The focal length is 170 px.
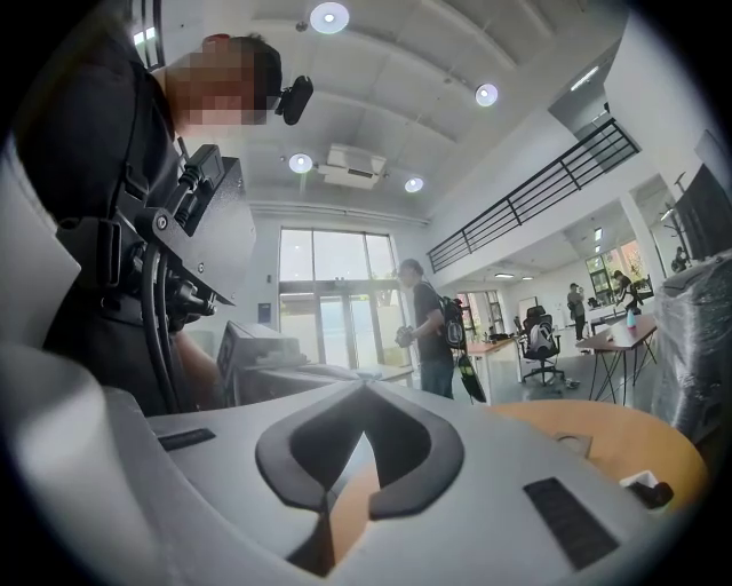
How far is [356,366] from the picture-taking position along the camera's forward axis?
571.7 centimetres

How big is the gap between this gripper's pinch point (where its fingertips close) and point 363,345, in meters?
6.21

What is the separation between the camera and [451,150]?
16.915 ft

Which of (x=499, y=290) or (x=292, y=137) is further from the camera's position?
(x=499, y=290)

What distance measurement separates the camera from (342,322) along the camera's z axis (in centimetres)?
599.8

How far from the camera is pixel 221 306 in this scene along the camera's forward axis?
169.21 inches

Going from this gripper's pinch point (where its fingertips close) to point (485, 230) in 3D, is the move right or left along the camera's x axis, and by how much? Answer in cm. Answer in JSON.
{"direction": "right", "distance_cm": 411.1}

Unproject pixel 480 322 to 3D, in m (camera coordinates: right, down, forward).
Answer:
(6.055, 1.550, 7.947)

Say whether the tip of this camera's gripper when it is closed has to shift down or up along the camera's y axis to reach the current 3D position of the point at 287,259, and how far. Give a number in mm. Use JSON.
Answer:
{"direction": "up", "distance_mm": 1228}

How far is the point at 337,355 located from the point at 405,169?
24.717 feet

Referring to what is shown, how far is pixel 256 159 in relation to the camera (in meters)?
4.45

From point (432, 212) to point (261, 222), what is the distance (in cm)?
715.1

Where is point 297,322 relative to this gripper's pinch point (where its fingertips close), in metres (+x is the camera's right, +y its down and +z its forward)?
(-2.191, 0.926, 5.323)

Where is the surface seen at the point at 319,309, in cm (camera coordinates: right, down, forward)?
(-155.1, 59.1, 581.3)

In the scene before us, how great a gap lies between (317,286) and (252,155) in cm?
515.2

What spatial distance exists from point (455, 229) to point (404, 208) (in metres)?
2.64

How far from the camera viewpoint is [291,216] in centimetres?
594.4

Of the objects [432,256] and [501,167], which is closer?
[501,167]

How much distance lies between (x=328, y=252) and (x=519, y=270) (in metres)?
8.20

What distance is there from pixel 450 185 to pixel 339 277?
5.81m

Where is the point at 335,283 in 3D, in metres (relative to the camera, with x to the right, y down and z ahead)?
(-1.062, -0.335, 6.234)

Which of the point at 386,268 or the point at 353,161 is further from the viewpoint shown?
the point at 386,268

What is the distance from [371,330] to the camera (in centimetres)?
629.6

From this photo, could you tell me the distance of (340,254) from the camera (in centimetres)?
661.0

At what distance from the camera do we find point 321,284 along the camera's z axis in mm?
6036
